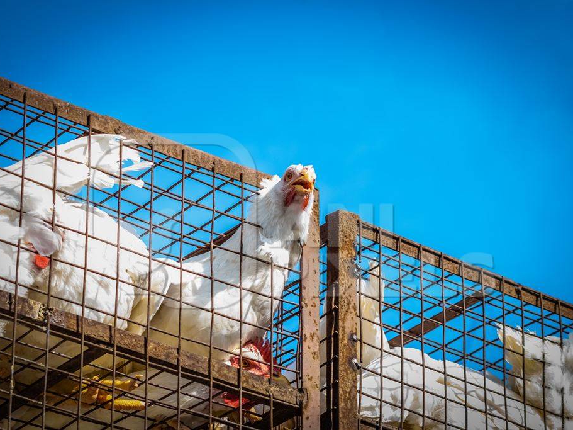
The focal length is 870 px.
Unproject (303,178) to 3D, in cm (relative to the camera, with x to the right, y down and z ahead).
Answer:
(11, -24, 575)

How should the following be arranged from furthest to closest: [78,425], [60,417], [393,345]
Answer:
[393,345] → [60,417] → [78,425]

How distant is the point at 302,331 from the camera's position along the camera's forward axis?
16.0ft

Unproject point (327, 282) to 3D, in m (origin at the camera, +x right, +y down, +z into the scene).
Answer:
(0.24, 0.40, 5.17)

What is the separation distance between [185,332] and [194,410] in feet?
1.54

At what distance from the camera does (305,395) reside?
4.77m

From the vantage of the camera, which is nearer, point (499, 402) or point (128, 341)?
point (128, 341)

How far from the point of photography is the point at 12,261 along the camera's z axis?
14.3ft

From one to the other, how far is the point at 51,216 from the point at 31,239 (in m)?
0.17

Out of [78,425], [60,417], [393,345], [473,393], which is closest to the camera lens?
[78,425]

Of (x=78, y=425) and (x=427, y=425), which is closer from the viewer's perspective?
(x=78, y=425)

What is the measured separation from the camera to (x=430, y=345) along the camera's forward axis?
5.45 meters

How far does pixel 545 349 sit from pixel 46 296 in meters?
3.50

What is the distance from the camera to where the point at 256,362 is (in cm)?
500

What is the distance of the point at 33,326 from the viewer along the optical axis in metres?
3.94

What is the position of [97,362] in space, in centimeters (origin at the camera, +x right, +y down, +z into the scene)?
(-108, 84, 498)

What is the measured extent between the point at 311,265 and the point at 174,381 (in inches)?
41.1

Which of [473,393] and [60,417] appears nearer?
[60,417]

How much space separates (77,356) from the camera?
4336 millimetres

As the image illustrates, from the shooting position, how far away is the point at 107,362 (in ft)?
16.3

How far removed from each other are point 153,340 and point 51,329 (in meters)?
0.54

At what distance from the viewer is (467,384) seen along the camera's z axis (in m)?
5.70

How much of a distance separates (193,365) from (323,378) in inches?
51.6
